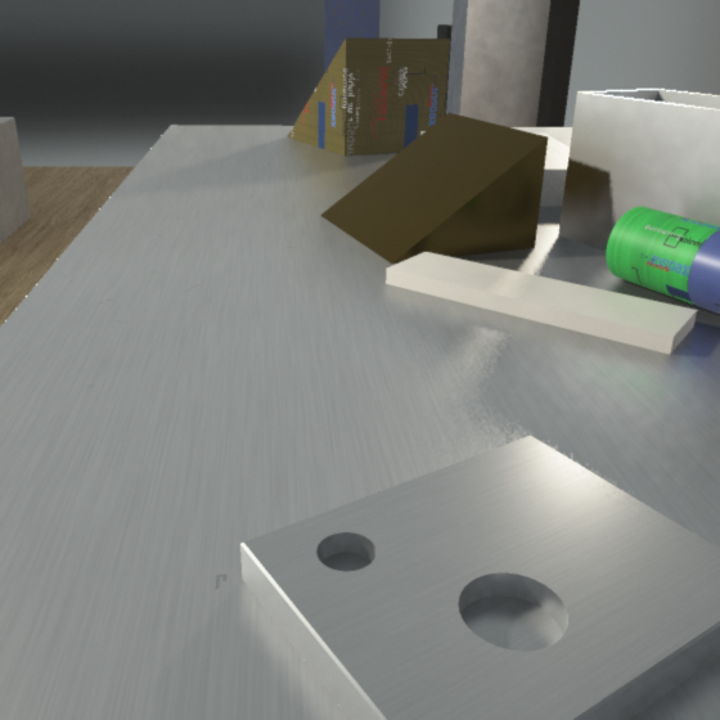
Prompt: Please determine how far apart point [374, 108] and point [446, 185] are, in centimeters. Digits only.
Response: 26.6

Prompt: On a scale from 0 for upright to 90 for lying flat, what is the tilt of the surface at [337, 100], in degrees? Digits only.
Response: 0

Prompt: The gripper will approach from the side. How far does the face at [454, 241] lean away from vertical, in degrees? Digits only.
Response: 0

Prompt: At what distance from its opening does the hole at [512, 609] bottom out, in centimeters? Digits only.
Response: 0.6

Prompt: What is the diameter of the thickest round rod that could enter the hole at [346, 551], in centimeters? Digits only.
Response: 1.2

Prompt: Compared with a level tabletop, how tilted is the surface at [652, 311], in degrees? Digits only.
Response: 0

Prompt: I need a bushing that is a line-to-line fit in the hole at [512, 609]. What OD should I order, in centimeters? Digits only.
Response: 2.0

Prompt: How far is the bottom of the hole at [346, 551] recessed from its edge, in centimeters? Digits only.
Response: 0.5

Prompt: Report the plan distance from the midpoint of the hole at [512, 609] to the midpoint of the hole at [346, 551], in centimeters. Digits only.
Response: 3.5

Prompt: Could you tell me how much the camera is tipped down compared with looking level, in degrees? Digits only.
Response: 25

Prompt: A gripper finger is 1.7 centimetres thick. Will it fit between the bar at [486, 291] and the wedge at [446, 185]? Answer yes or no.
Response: No

